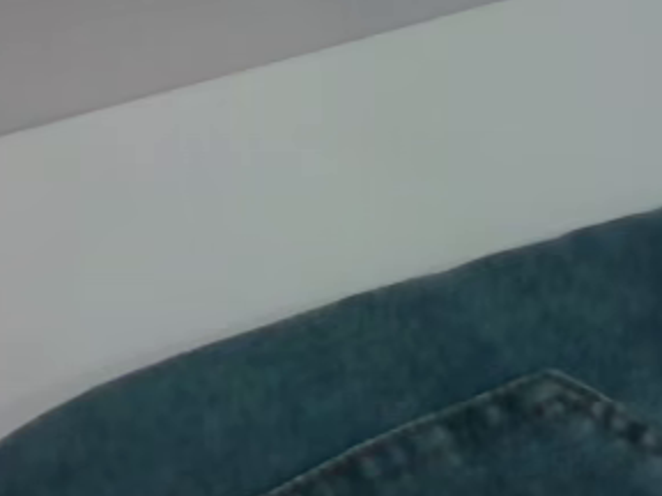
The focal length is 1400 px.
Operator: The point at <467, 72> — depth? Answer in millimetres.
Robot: 406 millimetres
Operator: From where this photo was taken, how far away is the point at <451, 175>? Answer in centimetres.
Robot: 37 centimetres
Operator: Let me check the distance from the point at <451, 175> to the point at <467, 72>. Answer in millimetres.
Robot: 46 millimetres
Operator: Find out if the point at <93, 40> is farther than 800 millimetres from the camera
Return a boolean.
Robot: False
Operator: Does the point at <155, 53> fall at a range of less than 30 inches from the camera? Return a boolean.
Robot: True
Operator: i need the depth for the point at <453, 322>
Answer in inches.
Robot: 13 inches
